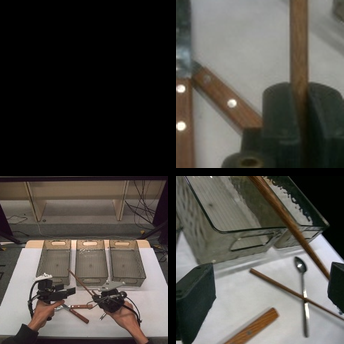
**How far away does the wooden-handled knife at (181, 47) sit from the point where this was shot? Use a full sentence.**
Measured from the camera, the wooden-handled knife at (181, 47) is 9.6 inches away.

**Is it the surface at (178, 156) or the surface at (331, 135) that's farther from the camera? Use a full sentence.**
Depth comparison of the surface at (178, 156) and the surface at (331, 135): the farther is the surface at (178, 156).

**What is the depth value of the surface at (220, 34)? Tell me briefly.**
The surface at (220, 34) is at a depth of 10.2 inches.

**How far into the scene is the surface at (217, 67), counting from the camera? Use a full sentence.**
From the look of it, the surface at (217, 67) is 9.6 inches from the camera.

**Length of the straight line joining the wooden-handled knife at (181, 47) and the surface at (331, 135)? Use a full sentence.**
Going straight from the wooden-handled knife at (181, 47) to the surface at (331, 135) covers 7.5 inches.

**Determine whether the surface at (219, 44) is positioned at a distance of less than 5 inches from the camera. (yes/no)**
no

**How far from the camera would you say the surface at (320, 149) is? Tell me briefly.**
The surface at (320, 149) is at a depth of 2.9 inches.

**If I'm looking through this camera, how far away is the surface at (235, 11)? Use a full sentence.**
The estimated depth of the surface at (235, 11) from the camera is 10.6 inches.

